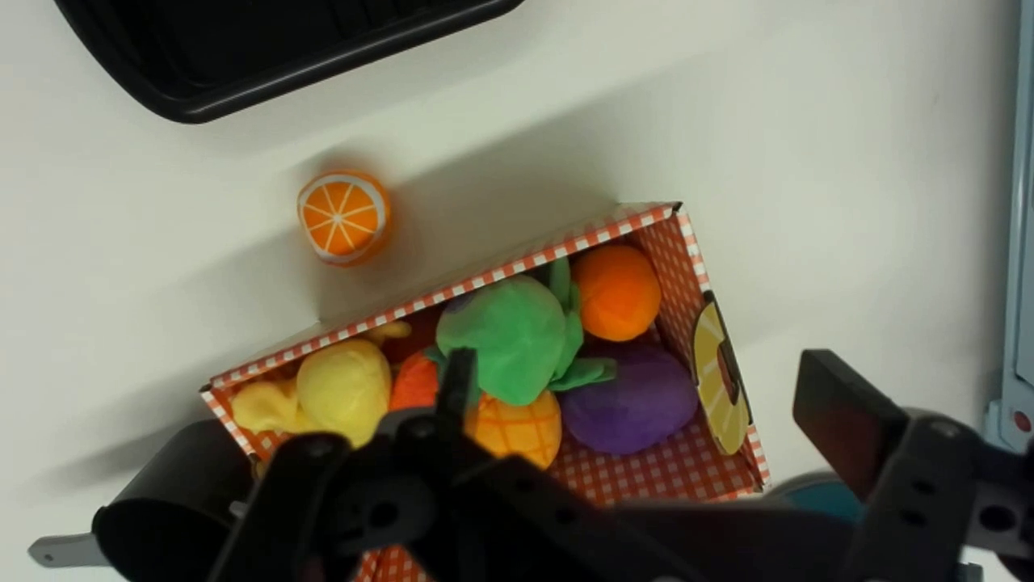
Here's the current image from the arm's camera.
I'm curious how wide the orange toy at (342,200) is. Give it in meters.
0.051 m

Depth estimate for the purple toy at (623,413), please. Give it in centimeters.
34.7 cm

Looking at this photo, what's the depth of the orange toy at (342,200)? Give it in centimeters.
33.1 cm

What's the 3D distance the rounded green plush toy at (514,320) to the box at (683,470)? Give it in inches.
6.0 in

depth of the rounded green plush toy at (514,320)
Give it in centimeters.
28.9 cm

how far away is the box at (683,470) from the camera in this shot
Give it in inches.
14.0 in

